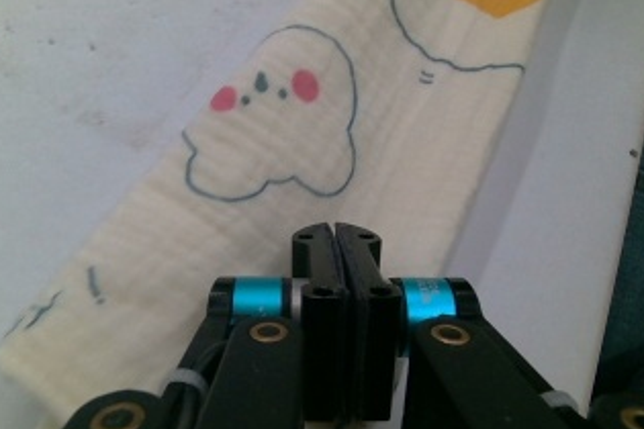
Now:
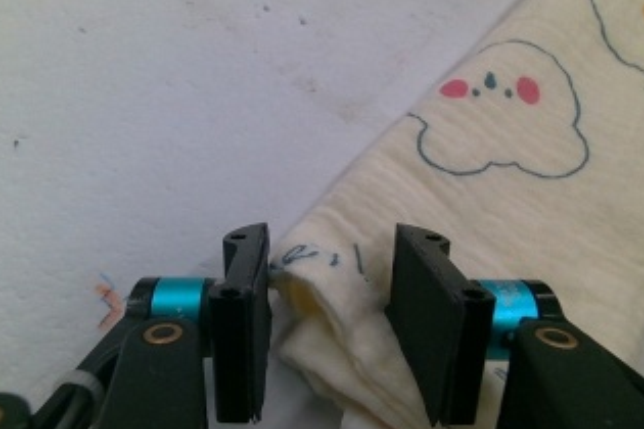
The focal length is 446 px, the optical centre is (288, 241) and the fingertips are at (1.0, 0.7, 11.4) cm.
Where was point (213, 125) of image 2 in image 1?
out of view
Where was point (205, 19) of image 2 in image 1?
out of view
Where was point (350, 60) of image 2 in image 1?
[144, 78]
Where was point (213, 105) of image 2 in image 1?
out of view
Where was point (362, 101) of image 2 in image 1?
[156, 121]
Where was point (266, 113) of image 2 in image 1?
[48, 160]
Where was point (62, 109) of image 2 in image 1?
out of view
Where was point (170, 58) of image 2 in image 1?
out of view
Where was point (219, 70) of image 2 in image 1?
out of view
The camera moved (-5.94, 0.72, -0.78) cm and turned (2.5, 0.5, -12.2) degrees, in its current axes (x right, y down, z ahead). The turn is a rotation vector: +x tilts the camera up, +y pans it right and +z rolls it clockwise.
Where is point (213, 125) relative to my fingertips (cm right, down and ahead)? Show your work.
Same point in image 1: out of view, so can't triangulate
Estimated depth ≈ 13.4 cm
Right of the camera = (x - centre x) · depth / focal length = (213 - 288) · 13.4 / 446 = -2.3 cm
Down from the camera = (y - centre y) · depth / focal length = (125 - 241) · 13.4 / 446 = -3.5 cm
Offset = (right, down, depth) - fingertips = (-2.3, -3.5, 13.4) - (1.0, 0.7, 11.4) = (-3.3, -4.2, 2.0) cm
Would the fingertips close on that exact spot? no
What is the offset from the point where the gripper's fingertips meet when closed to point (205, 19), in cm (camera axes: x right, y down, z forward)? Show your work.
Same point in image 1: out of view, so can't triangulate
Estimated depth ≈ 15.4 cm
Right of the camera = (x - centre x) · depth / focal length = (205 - 288) · 15.4 / 446 = -2.9 cm
Down from the camera = (y - centre y) · depth / focal length = (19 - 241) · 15.4 / 446 = -7.7 cm
Offset = (right, down, depth) - fingertips = (-2.9, -7.7, 15.4) - (1.0, 0.7, 11.4) = (-3.9, -8.4, 4.0) cm
Would the fingertips close on that exact spot? no
